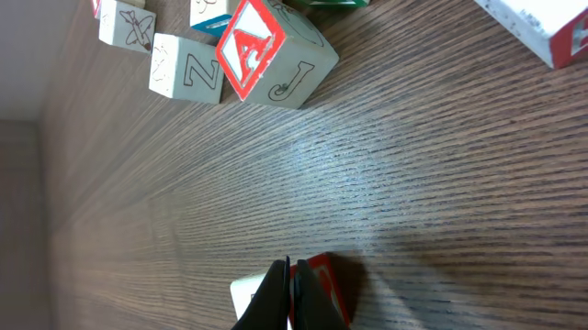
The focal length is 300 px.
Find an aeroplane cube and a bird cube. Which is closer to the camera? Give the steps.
Aeroplane cube: pixel (127, 22), depth: about 21.4 cm
Bird cube: pixel (277, 55), depth: about 9.8 cm
Compare the depths: 9.8 < 21.4
Closer: bird cube
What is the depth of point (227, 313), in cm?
17.6
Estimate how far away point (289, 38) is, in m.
0.095
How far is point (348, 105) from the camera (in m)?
0.114
